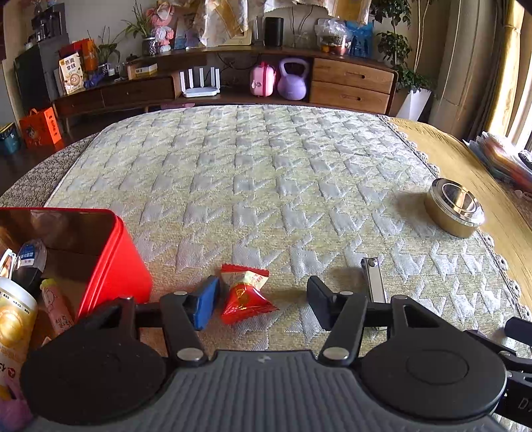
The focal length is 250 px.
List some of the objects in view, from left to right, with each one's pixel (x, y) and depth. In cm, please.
1. orange paper bag: [89, 54]; 127.5 cm
2. red box: [93, 257]; 16.5 cm
3. white wifi router: [202, 91]; 143.4 cm
4. red candy wrapper: [245, 300]; 13.8 cm
5. pink toy suitcase: [263, 76]; 128.7 cm
6. black cylindrical speaker: [273, 26]; 122.6 cm
7. purple kettlebell: [291, 87]; 130.6 cm
8. silver nail clipper: [370, 266]; 17.0 cm

